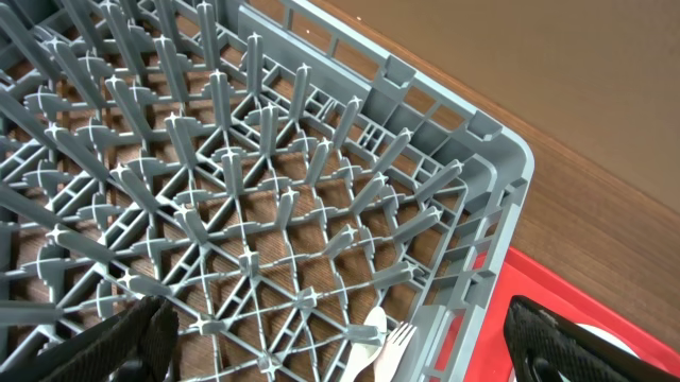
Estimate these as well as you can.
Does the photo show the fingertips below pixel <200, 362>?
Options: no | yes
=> no
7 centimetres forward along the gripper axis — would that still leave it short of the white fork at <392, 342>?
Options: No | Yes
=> Yes
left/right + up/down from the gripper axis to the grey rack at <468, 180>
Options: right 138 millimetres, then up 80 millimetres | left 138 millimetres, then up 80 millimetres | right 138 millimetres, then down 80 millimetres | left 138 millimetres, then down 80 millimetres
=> right 138 millimetres, then down 80 millimetres
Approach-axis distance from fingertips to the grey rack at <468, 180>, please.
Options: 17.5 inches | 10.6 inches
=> 10.6 inches
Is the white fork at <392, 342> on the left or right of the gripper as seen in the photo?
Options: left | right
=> right
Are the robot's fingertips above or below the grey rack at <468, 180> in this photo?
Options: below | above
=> below
